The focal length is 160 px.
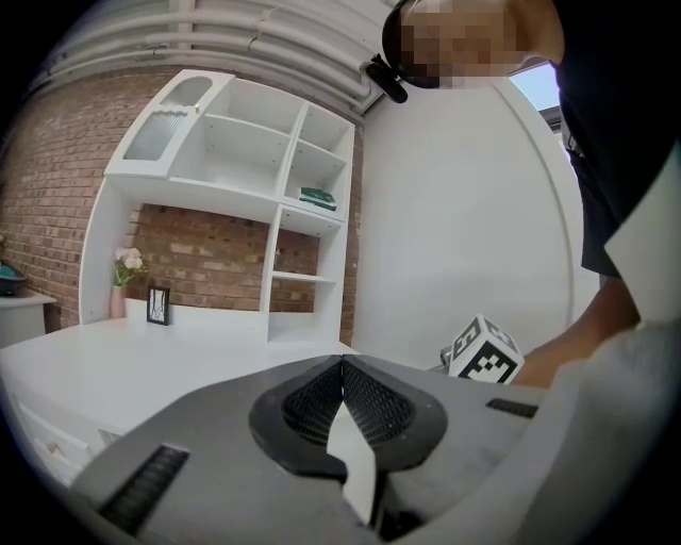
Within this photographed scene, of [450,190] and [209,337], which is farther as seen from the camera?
[450,190]

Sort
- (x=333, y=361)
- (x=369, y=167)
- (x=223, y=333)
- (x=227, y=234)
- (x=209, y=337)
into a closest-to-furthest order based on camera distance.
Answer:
(x=333, y=361)
(x=209, y=337)
(x=223, y=333)
(x=227, y=234)
(x=369, y=167)

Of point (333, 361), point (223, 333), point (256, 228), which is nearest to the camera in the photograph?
point (333, 361)

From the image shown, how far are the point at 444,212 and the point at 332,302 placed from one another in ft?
2.19

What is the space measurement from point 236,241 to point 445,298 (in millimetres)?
1028

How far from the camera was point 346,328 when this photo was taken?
3.506ft

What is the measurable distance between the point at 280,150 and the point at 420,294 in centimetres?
97.4

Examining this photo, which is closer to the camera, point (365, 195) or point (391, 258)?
point (391, 258)

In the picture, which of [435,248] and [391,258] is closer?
[435,248]

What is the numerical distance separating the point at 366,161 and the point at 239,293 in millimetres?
1340

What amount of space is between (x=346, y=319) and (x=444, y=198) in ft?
3.02

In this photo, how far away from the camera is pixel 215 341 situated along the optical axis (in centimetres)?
44.8

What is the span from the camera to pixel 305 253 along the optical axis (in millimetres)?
932

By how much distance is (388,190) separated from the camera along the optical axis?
3.145 ft

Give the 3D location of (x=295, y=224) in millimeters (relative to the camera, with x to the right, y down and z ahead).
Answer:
(-219, -224, 713)

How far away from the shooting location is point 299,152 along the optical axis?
2.165 ft

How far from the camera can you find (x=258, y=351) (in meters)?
0.44

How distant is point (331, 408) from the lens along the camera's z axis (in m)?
0.09

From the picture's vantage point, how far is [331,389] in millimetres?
91

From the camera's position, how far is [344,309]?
3.503 feet

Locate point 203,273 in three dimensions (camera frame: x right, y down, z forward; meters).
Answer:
(-0.674, 0.004, 0.638)

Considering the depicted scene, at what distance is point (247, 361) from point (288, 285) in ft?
1.74

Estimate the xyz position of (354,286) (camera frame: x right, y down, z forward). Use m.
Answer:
(0.087, 0.104, 1.122)
